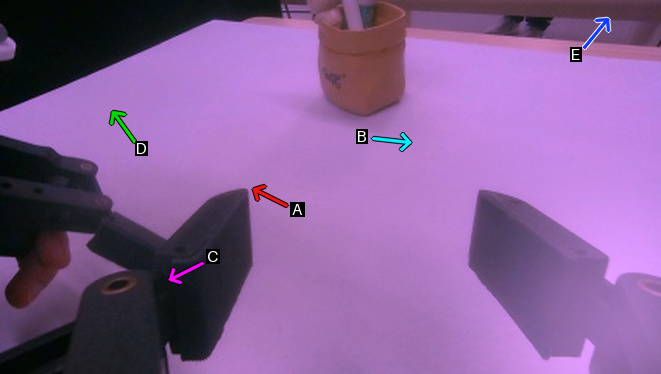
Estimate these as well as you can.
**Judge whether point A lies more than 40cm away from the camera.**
no

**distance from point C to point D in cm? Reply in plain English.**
Around 39cm.

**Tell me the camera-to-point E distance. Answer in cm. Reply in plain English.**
Its depth is about 132cm.

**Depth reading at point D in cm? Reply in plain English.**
Its depth is about 38cm.

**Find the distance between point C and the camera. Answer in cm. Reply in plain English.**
Around 7cm.

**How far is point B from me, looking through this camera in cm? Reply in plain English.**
It's 28cm away.

